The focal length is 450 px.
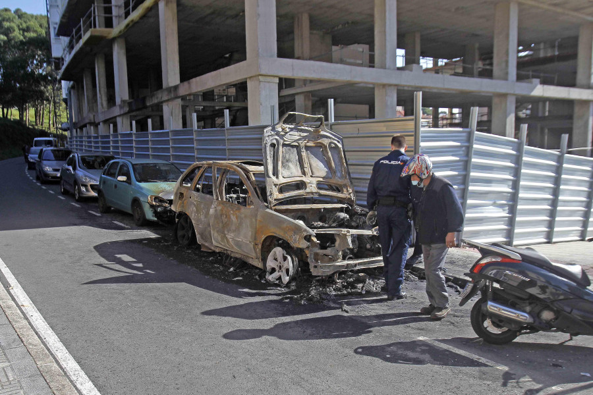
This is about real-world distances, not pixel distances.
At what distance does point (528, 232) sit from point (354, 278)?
4911 mm

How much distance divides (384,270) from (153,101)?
19432 millimetres

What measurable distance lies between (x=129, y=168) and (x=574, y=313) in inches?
387

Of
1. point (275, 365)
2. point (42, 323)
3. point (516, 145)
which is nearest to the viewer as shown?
point (275, 365)

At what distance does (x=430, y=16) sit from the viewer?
23.1m

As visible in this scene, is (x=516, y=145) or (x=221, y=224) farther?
(x=516, y=145)

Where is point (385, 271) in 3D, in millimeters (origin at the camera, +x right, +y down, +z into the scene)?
(1170, 979, 5887)

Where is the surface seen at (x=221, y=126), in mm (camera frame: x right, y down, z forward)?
(-6254, -5978, 37281)

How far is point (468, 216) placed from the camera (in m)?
8.02

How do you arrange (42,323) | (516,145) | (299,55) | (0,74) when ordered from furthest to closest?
1. (0,74)
2. (299,55)
3. (516,145)
4. (42,323)

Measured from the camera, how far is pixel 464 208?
25.9ft

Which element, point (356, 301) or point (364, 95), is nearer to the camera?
point (356, 301)

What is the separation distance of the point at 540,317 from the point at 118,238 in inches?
310

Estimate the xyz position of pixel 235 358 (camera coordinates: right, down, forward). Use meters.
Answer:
(-0.55, 1.46, 4.05)

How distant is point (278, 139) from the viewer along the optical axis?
7.04m

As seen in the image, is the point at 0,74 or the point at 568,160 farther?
the point at 0,74

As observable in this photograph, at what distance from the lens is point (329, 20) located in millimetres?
23500

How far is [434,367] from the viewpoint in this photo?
390cm

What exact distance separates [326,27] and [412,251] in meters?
19.8

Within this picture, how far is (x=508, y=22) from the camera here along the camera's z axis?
21453mm

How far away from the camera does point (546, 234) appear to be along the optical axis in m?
9.59

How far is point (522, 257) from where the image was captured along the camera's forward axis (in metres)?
4.37

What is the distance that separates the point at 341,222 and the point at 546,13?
77.1ft
